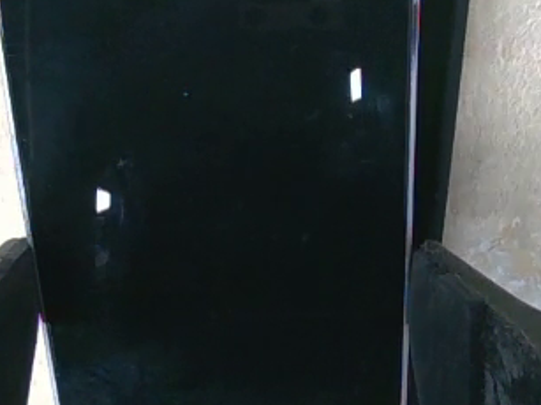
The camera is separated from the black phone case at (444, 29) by 14.3 cm.
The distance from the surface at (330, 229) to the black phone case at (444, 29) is 4.3 cm.
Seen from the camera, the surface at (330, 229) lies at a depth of 13.9 cm.
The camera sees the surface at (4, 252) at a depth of 13.4 cm.
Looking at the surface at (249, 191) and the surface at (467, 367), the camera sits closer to the surface at (467, 367).
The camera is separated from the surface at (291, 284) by 14.3 cm.
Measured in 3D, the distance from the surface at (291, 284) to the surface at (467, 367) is 4.1 cm.
